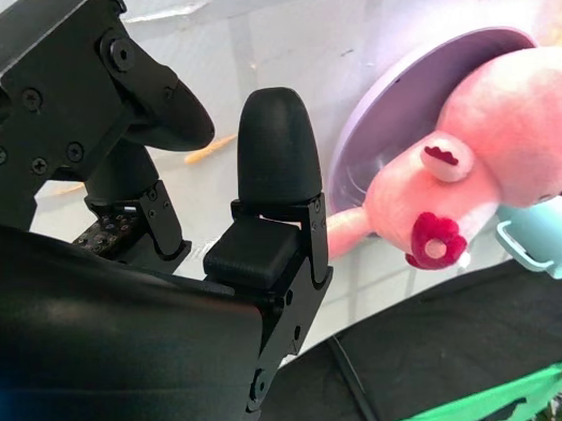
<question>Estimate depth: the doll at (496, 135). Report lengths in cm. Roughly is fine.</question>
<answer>Maybe 27 cm.</answer>
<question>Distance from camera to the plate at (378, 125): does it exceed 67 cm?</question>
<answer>No.</answer>
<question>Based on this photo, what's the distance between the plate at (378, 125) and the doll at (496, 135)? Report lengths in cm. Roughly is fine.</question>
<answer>That's roughly 9 cm.</answer>
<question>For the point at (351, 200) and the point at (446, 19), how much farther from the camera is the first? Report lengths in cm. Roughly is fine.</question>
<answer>Depth difference is 7 cm.</answer>
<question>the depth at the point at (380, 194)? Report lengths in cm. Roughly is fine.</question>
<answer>The point at (380, 194) sits about 30 cm away.</answer>
